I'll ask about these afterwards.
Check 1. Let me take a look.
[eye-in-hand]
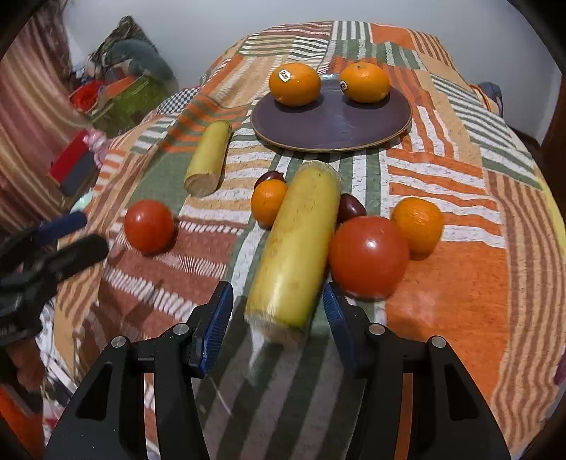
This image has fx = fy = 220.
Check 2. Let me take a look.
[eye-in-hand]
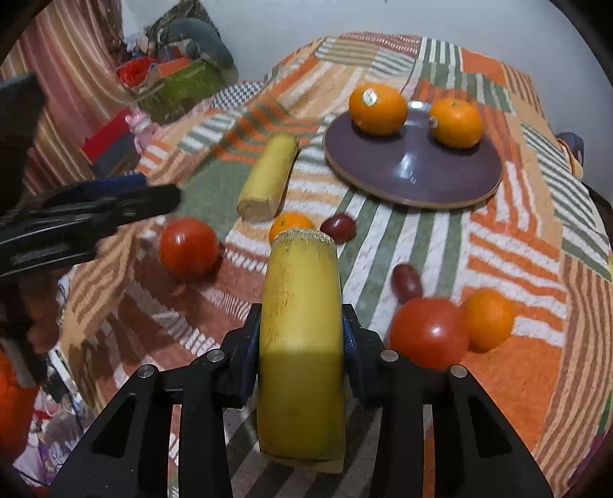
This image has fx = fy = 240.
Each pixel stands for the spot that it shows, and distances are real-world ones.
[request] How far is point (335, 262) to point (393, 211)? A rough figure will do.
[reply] 90 mm
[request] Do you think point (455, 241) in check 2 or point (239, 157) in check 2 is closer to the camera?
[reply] Point (455, 241) in check 2
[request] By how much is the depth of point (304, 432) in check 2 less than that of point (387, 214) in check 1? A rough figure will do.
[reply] 76 mm
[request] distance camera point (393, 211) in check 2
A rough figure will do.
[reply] 176 mm
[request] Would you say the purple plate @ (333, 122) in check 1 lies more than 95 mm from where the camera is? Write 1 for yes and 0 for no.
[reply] 1
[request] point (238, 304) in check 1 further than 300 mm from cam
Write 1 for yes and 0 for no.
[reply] 0
